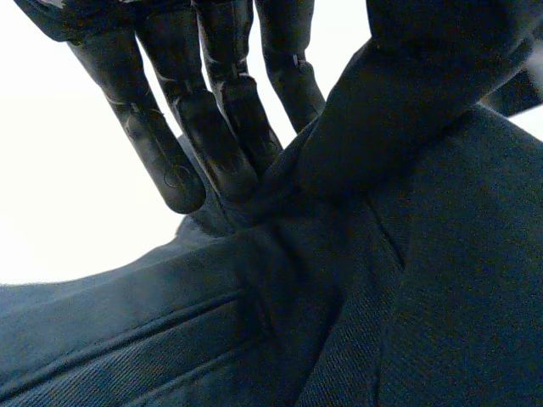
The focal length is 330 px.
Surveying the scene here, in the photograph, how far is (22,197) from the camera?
54.5 centimetres

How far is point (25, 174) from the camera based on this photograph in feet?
1.82

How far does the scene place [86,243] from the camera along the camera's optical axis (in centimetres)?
58.1

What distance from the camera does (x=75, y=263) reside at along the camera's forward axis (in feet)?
1.86

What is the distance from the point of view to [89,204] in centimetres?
59.7

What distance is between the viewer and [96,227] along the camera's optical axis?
595 mm

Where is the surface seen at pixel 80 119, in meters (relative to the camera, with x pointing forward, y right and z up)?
(0.620, -0.360, 0.164)

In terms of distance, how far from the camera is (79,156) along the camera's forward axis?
0.61 m

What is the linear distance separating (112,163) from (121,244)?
15.8 centimetres

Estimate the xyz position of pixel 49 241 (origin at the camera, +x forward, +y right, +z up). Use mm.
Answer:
(553, -373, -59)

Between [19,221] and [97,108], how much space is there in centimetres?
25.0

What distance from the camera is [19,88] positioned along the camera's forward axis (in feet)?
1.88

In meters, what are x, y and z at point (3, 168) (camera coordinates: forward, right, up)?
(0.540, -0.439, 0.062)

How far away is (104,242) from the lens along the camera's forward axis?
1.960ft

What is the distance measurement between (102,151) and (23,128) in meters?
0.12

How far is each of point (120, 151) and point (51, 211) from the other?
0.540 feet
